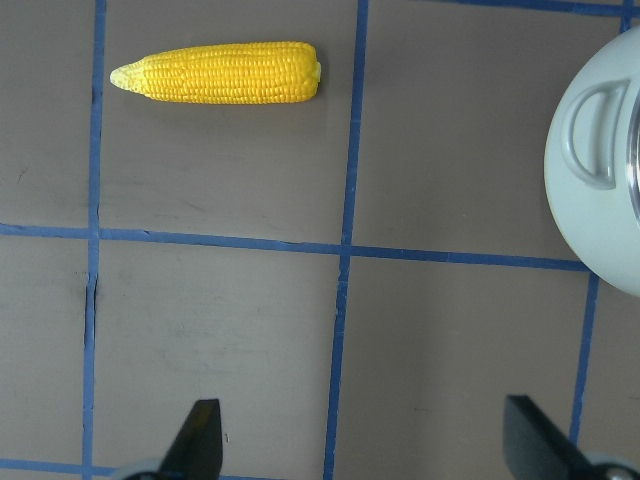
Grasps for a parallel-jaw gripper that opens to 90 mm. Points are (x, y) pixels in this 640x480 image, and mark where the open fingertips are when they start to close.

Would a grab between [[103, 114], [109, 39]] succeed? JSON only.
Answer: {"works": false, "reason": "slips"}

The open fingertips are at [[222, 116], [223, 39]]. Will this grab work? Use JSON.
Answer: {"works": true}

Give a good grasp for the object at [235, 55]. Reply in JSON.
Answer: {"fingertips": [[216, 40], [218, 116]]}

